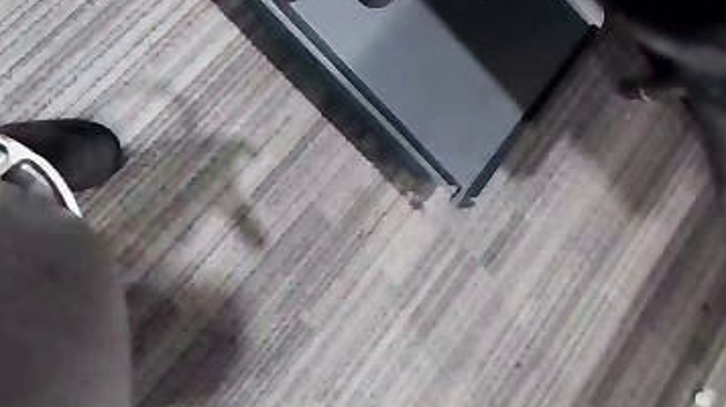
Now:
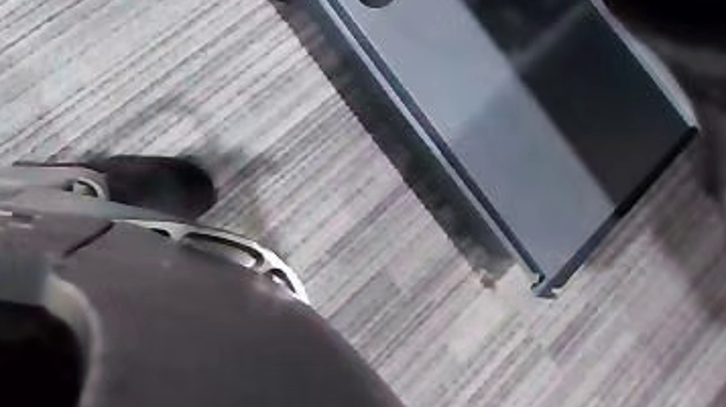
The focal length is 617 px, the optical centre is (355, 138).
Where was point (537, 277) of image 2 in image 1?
[455, 189]
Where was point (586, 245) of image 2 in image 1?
[498, 152]
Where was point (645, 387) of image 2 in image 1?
[577, 284]
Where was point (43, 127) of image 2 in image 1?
out of view
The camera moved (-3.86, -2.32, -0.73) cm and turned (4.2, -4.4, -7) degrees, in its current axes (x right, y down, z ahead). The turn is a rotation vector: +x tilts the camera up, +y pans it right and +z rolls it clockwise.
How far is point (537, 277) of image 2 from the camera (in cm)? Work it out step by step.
Match in image 1: (455, 189)
Lens distortion: small
Corrected for the turn = (455, 189) rotated by (-4.2, 4.4, 7) degrees = (495, 251)
Disparity in x = 495 - 537 = -42 px
Pixels from centre = 495 - 355 = 140 px
Depth = (focal length * move right - pixels from centre * move ahead) / disparity = (617 * (-3.86) - 140 * (-0.73)) / (-42) = (-2381.62 - (-102.2)) / (-42) = -2279.42 / (-42) = 54.3 cm
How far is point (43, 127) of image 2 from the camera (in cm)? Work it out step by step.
Match in image 1: out of view, so can't triangulate
Depth ~ 58.4 cm
